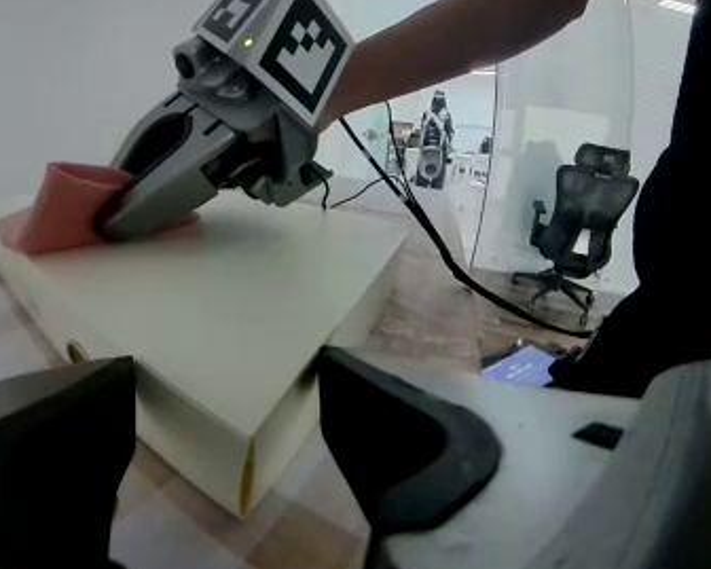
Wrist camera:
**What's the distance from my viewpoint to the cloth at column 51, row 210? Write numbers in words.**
Eleven centimetres.

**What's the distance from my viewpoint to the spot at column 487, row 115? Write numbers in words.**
Two hundred sixty centimetres.

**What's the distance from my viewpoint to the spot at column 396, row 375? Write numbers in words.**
Nine centimetres.

